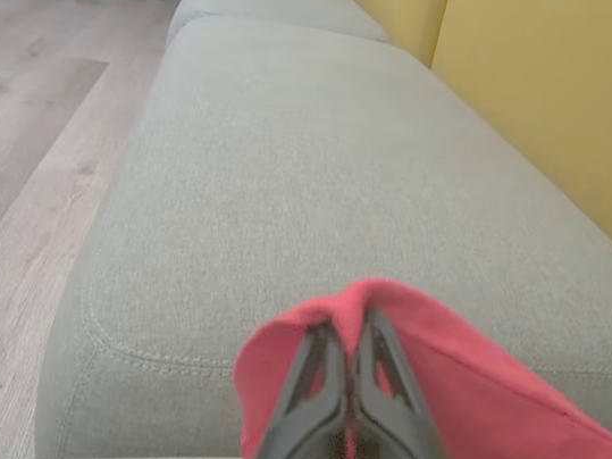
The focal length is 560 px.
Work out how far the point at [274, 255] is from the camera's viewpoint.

44.1 cm

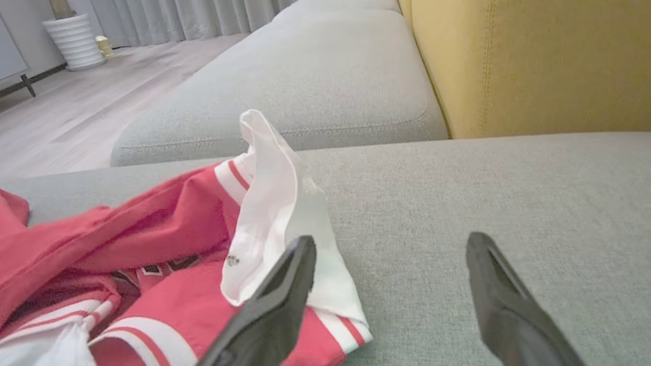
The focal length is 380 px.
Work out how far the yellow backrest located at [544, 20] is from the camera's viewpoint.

41.6 cm

